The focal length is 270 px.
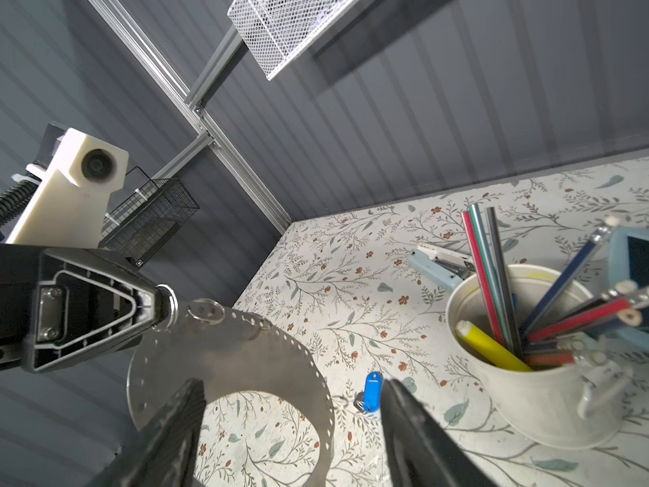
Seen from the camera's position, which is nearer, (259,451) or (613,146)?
(259,451)

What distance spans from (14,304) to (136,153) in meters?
0.686

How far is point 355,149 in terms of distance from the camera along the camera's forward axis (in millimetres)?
635

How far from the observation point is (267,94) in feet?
2.086

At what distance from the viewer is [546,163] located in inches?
19.13

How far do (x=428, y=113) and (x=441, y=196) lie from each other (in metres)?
0.149

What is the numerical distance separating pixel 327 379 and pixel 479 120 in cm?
46.2

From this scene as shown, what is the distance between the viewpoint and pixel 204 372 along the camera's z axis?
6.16 inches

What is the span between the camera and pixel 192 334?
0.498 ft

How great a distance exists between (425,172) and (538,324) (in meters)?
0.403

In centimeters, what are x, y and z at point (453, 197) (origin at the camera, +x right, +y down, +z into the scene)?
(23.7, -8.3, 54.5)

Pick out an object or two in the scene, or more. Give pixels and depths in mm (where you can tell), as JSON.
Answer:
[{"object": "keyring", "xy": [373, 393]}, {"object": "white cup", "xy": [528, 388], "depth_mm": 212}]

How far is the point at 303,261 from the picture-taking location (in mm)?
708

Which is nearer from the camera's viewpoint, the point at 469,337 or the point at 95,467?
the point at 469,337

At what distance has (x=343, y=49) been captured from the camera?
48.9 cm

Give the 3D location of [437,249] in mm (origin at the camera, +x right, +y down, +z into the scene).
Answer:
(168, 8, 438)

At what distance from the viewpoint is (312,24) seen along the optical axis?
0.358m

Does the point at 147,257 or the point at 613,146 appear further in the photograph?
the point at 147,257
